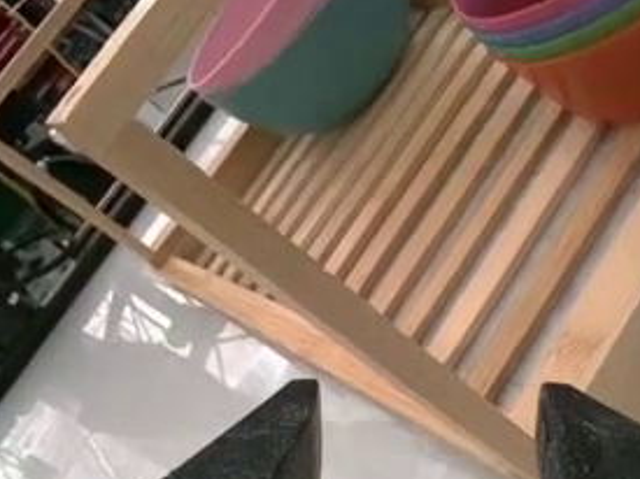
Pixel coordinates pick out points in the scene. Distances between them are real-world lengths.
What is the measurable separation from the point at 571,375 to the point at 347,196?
0.231m

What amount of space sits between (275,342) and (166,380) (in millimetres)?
124

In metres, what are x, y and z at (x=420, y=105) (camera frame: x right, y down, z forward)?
(0.055, -0.073, 0.416)

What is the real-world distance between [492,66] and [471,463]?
0.219m

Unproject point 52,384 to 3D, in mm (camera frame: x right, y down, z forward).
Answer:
(-210, 115, 598)

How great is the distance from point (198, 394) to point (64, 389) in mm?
212

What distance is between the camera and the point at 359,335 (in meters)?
0.158

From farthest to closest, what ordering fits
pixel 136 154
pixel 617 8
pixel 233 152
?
pixel 233 152 → pixel 617 8 → pixel 136 154

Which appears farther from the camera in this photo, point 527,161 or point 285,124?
point 285,124

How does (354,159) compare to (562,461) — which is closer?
(562,461)

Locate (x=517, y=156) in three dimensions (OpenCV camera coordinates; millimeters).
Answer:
(85, -35, 320)

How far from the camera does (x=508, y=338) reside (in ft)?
0.850

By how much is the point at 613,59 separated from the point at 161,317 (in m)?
0.360

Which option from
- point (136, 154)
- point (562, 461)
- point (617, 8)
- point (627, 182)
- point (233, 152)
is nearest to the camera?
point (562, 461)

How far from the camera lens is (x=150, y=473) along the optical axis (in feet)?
1.303

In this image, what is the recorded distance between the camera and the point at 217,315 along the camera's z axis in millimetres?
454

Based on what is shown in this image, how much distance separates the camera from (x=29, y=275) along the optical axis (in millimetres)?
786

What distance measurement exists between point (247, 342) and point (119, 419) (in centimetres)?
11.8

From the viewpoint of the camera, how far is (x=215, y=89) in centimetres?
42.4

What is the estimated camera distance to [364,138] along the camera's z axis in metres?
0.446

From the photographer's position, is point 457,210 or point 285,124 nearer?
point 457,210

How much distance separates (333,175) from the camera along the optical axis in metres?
0.448

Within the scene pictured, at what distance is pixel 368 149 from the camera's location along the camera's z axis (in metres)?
0.432
